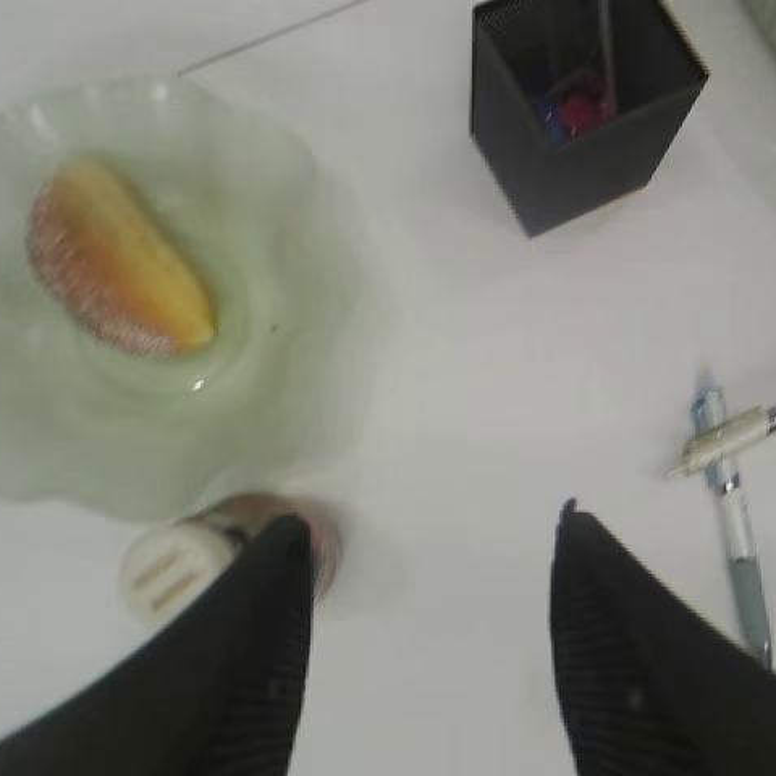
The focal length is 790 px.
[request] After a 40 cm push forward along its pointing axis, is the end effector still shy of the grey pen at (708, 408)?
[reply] nope
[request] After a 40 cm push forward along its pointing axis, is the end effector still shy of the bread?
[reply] nope
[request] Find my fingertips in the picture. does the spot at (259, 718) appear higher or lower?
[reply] lower
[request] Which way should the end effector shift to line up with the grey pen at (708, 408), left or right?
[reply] right
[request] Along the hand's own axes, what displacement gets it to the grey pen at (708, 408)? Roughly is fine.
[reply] right 14 cm; down 9 cm; forward 26 cm
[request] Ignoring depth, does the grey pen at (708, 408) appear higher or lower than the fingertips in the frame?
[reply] higher
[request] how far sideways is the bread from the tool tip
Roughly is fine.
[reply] left 15 cm
